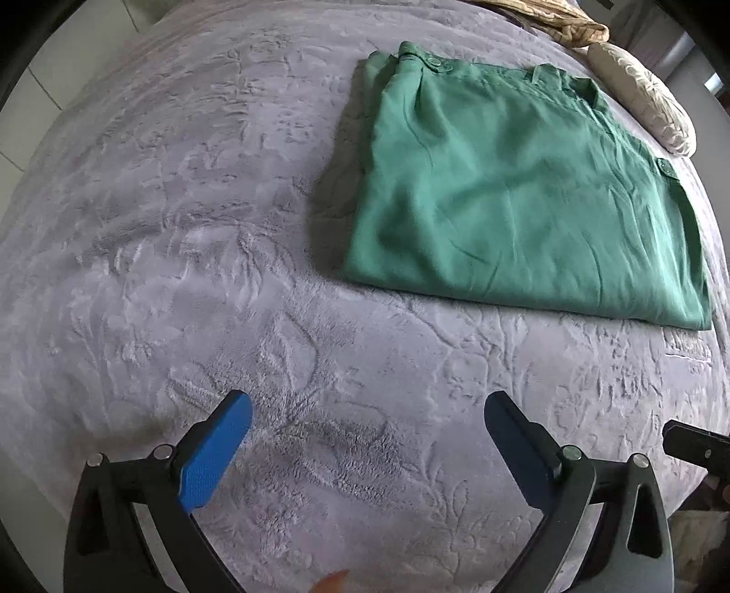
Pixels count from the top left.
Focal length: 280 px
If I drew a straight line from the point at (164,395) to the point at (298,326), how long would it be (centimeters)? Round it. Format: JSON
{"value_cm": 9}
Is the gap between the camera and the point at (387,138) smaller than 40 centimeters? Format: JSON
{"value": true}
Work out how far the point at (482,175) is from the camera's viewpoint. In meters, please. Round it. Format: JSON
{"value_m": 0.19}
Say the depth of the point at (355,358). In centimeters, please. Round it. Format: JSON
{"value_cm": 15}
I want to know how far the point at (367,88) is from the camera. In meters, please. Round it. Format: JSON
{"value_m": 0.20}
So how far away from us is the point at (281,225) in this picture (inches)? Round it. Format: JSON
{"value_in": 7}
